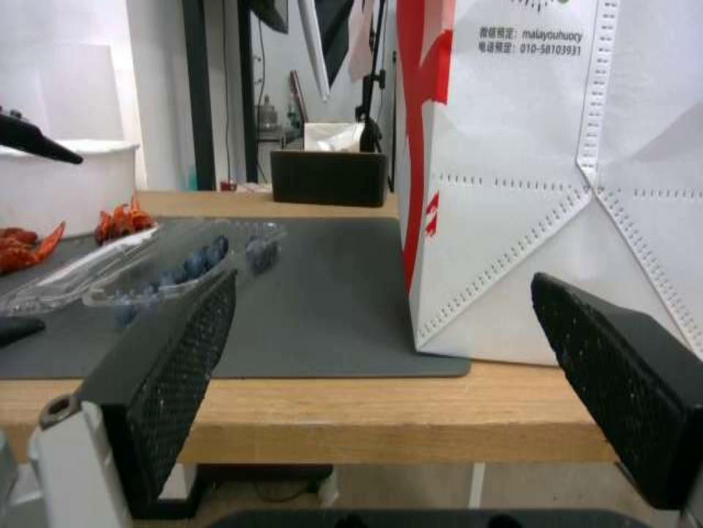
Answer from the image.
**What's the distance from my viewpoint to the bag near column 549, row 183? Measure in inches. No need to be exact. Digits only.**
8

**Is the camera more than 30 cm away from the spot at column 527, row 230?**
No.

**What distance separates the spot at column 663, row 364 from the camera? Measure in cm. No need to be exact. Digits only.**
8

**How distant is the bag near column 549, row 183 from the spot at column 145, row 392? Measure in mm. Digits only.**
199

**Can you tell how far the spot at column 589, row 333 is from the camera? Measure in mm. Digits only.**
94

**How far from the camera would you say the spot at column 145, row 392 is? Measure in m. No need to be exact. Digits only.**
0.07

